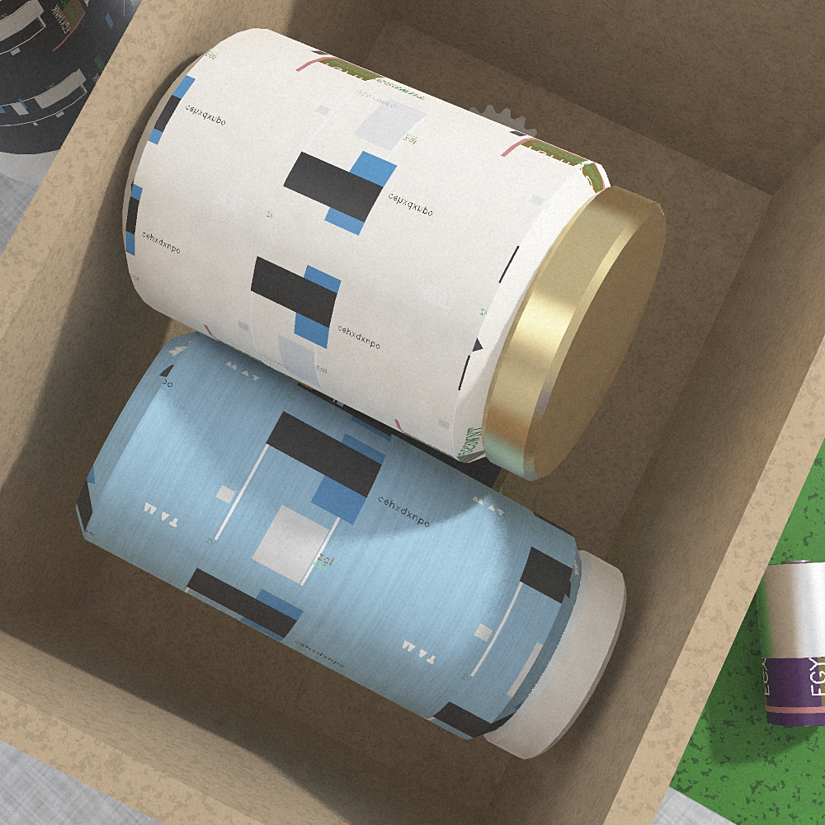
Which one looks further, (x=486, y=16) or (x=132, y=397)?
(x=486, y=16)

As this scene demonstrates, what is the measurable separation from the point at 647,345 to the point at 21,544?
0.264 metres

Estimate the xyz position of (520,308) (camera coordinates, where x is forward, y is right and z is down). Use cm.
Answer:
(30.7, 2.5, -2.4)

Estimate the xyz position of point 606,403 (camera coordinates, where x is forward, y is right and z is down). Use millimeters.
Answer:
(537, 80, -4)

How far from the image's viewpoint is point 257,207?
1.060 feet

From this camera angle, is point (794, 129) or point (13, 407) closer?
point (13, 407)

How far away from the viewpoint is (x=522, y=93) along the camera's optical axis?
0.556 metres

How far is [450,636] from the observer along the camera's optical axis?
0.353m

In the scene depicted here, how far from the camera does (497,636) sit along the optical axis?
13.93 inches

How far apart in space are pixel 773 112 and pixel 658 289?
9.1cm

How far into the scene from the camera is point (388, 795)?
0.439 m

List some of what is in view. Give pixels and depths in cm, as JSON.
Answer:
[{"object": "battery", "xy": [793, 642], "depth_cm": 49.5}]

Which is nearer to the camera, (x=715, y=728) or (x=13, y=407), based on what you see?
(x=13, y=407)

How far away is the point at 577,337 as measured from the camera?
12.06 inches

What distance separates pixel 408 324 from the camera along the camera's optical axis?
0.312 meters

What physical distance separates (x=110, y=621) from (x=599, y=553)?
19.8 centimetres

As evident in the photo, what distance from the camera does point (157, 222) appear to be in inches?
13.21

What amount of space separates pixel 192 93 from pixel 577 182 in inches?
3.95
